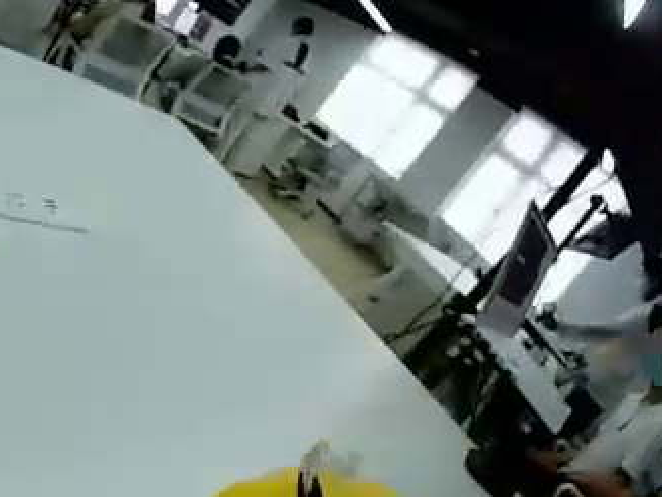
[request] Give the depth of the spot at <115, 465> relative to the camera. [inches]
[reply] Roughly 7.8 inches
[request] Find the distance between the spot at <417, 89> and the camera. [inches]
[reply] Roughly 201.0 inches
[request] I wonder if the spot at <262, 240> is further away from the camera than the spot at <264, 19>. Answer yes or no.
[reply] No
[request] Next: the spot at <326, 131> or the spot at <99, 260>, which is closer to the camera?
[reply] The spot at <99, 260>
[request] Compute the depth of the spot at <322, 439> in camera coordinates. [inches]
[reply] Roughly 14.0 inches
[request] need distance the spot at <262, 240> to the spot at <115, 465>
[inches]
[reply] Roughly 20.0 inches
